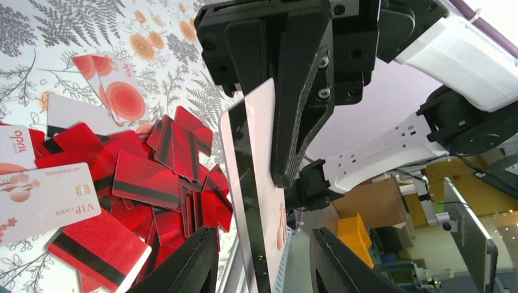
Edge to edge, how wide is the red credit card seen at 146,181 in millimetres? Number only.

52

